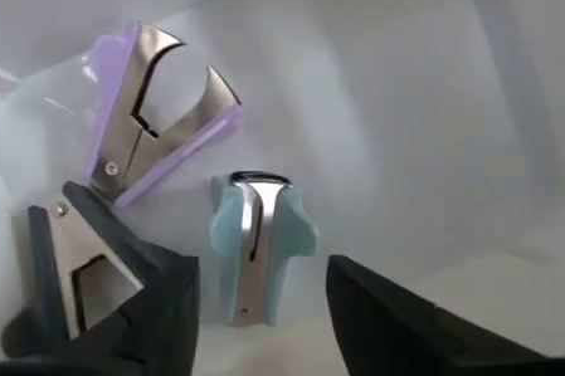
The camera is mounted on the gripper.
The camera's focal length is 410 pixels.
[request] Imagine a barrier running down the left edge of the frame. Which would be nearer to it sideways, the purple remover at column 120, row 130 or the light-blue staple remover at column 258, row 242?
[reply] The purple remover
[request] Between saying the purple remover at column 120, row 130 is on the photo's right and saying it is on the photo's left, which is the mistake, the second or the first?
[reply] The first
